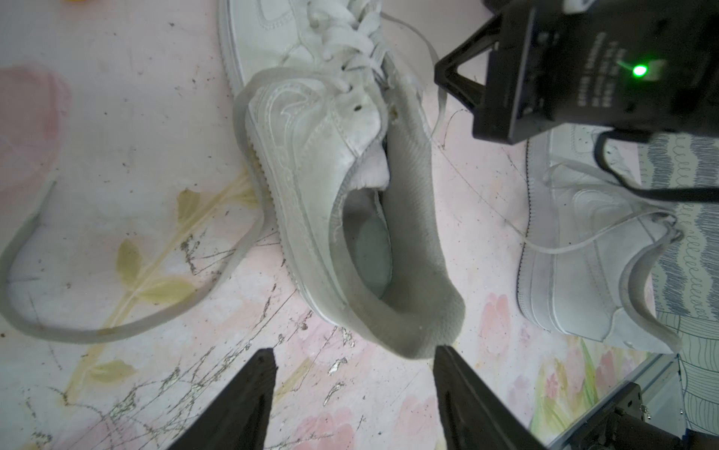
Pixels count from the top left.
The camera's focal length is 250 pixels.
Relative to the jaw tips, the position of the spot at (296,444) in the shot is lower.
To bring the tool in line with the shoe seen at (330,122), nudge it left.
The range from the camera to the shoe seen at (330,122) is 0.114 m.
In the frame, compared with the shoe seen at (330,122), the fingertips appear lower.
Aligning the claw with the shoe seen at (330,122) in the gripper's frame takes 0.011 m to the left and 0.073 m up.
